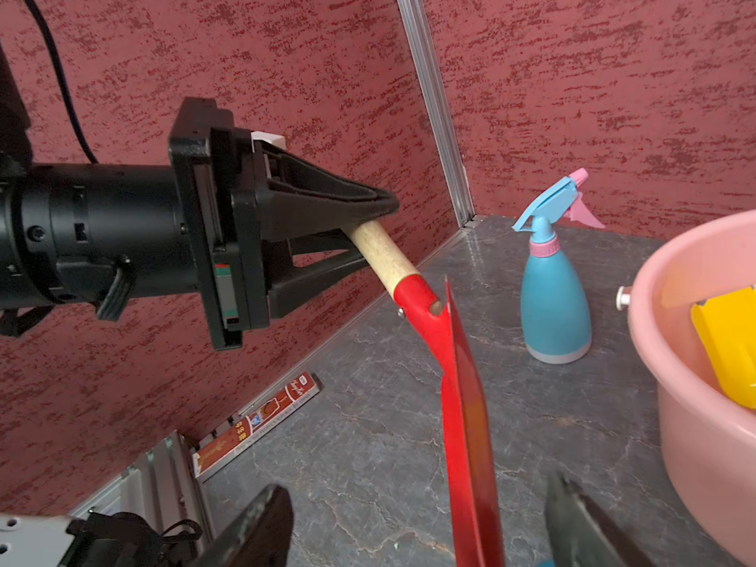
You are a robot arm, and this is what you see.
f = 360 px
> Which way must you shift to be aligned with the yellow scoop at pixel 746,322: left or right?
Right
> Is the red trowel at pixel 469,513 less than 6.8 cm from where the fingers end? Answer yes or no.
Yes
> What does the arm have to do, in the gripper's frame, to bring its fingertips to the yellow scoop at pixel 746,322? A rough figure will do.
Right by 27 cm / down by 6 cm / forward by 19 cm
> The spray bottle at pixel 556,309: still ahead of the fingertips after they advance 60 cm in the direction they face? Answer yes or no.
No
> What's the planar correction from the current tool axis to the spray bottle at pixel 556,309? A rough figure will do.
Right by 16 cm / down by 11 cm
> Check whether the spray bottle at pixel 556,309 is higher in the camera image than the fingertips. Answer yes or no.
Yes
